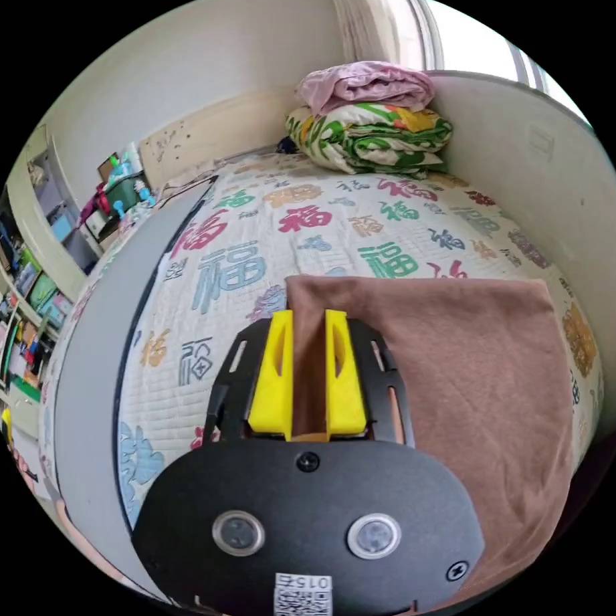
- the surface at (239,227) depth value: 18.6 inches
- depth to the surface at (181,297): 12.1 inches
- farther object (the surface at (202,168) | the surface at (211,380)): the surface at (202,168)
